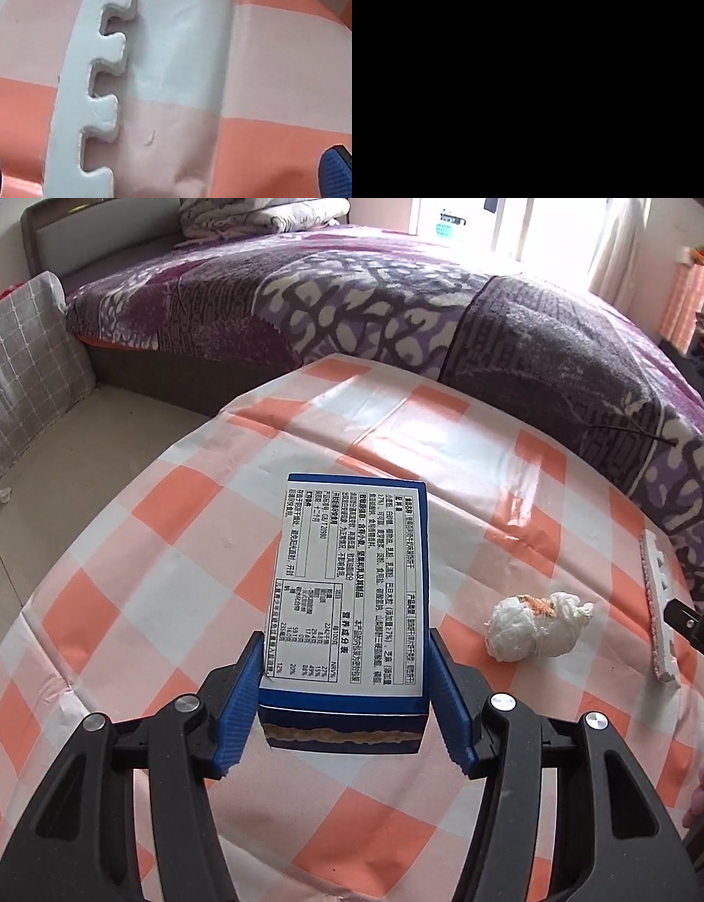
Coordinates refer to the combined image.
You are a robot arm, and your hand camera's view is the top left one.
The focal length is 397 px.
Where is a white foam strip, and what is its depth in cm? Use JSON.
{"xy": [89, 131], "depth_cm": 13.6}
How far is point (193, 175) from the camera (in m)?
0.14
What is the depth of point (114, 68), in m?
0.15
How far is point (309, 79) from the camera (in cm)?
16.0
